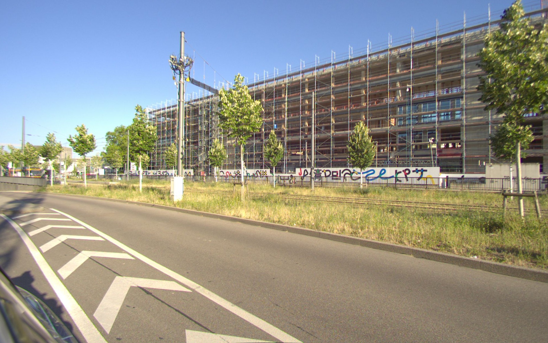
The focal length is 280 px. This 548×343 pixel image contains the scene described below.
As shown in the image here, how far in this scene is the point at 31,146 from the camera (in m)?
38.7

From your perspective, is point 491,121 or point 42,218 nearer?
point 42,218

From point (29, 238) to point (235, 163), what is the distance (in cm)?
5535

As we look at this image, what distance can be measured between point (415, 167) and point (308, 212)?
3581cm

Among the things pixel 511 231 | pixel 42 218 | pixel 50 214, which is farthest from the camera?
pixel 50 214

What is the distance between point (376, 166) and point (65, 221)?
36111 mm

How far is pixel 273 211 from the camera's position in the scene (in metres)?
9.95

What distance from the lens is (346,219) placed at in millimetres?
8413

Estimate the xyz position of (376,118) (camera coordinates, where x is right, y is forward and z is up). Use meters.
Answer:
(18.86, 50.39, 8.99)

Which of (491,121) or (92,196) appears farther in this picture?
(491,121)

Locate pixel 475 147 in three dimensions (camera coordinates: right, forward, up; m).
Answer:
(26.49, 36.69, 2.84)

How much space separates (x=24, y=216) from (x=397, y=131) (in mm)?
41643

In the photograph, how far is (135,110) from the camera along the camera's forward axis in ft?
65.7

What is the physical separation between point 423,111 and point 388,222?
123 ft

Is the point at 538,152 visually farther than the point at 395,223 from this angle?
Yes

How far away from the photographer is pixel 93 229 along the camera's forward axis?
26.0 feet

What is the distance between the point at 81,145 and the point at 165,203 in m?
17.3

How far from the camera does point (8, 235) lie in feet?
23.4

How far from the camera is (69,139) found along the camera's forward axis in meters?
25.4

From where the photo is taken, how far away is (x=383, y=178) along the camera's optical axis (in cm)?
3165

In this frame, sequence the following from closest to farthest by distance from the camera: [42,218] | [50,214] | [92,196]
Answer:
[42,218], [50,214], [92,196]

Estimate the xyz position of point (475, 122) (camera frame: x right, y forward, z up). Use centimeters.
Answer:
(2655, 3676, 603)

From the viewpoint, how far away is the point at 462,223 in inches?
300
